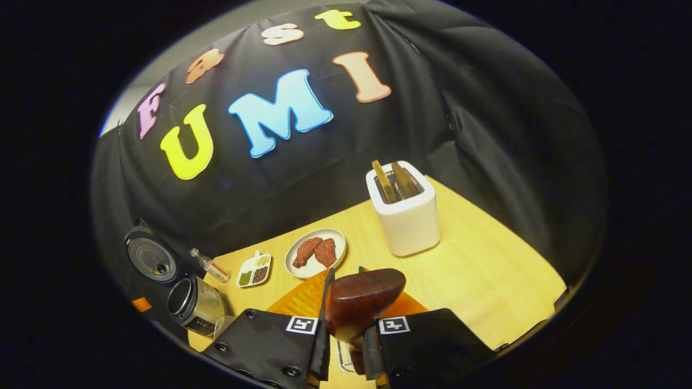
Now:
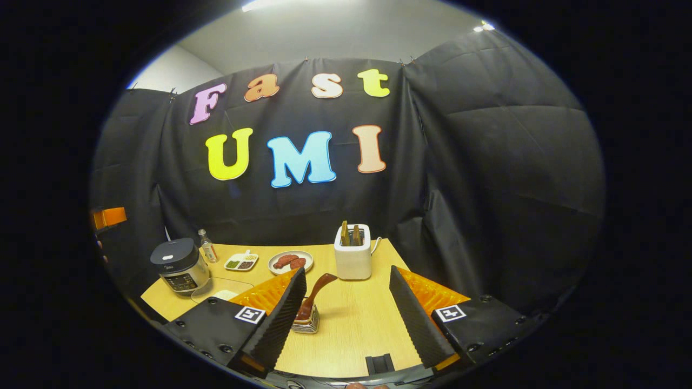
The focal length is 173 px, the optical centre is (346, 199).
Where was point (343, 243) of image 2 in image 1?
[388, 198]
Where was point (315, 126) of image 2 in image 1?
[282, 70]
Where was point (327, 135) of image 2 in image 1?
[303, 72]
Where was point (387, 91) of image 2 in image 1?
[357, 22]
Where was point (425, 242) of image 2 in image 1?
[468, 174]
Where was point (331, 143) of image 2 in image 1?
[310, 79]
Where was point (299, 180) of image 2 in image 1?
[285, 135]
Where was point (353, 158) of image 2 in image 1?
[347, 89]
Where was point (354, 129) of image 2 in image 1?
[335, 60]
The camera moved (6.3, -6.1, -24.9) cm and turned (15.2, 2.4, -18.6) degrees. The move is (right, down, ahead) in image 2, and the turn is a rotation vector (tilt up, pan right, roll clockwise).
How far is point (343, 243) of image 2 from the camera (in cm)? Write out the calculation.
In image 1: (388, 198)
Lens distortion: too large to triangulate
Depth by eye: about 54.4 cm
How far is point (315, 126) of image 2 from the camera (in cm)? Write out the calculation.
In image 1: (282, 70)
Lens distortion: too large to triangulate
Depth by eye: about 85.8 cm
